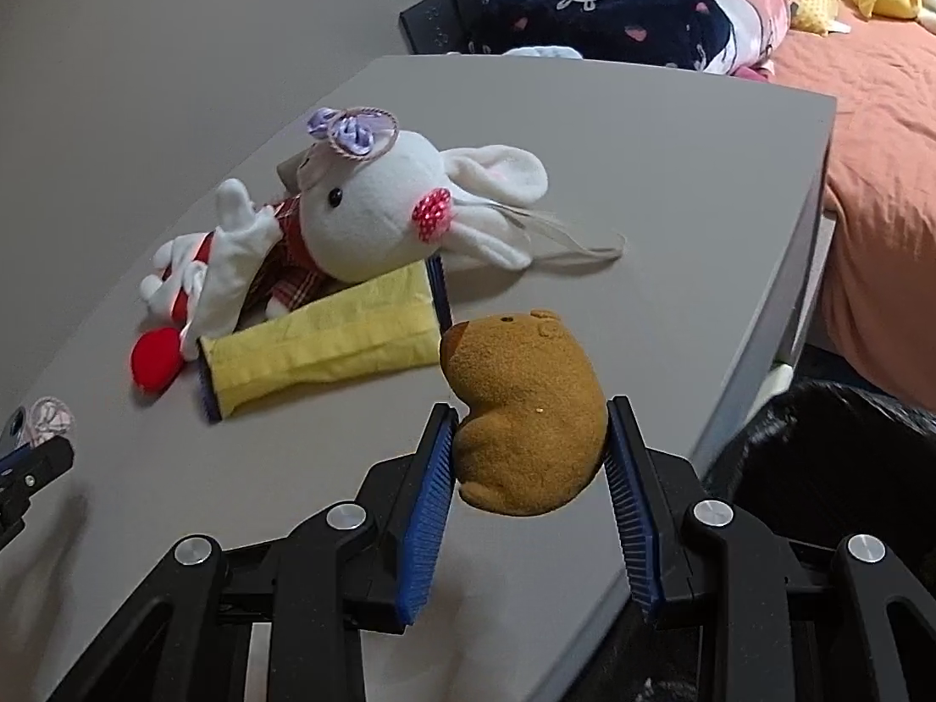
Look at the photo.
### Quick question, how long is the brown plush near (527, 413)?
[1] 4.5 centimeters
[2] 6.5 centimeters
[1]

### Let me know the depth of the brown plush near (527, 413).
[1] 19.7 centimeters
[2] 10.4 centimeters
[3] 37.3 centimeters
[2]

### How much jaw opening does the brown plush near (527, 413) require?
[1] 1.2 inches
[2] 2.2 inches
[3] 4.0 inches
[1]

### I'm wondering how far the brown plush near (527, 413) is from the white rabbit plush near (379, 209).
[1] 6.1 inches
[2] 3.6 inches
[1]

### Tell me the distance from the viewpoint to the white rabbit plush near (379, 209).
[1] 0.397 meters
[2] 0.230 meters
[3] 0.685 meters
[2]

